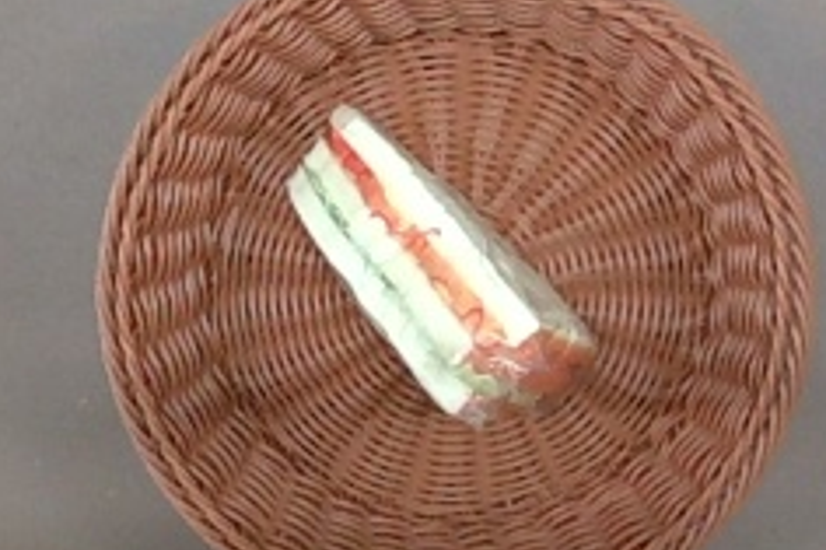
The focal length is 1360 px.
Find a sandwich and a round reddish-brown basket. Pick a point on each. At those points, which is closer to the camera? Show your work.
Sandwich: at (432, 275), depth ~ 51.1 cm
Round reddish-brown basket: at (208, 439), depth ~ 58.8 cm
Compare the depths: 51.1 < 58.8
Answer: sandwich
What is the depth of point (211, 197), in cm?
59.0
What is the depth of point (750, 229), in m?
0.567
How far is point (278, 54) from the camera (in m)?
0.567
